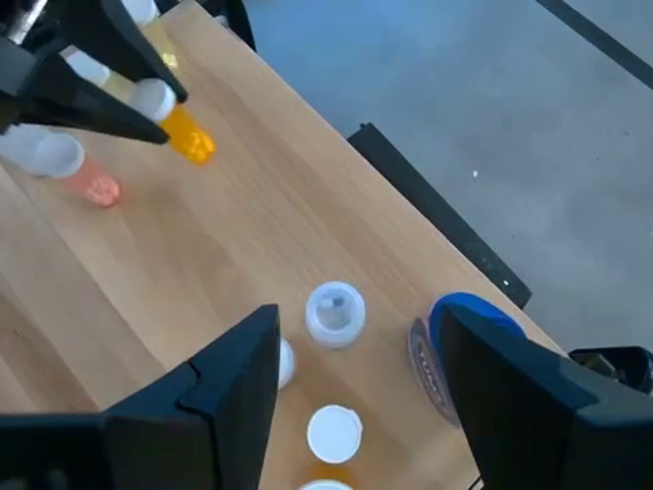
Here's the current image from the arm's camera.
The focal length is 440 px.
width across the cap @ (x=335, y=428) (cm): 2.5
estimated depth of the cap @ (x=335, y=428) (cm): 21.3
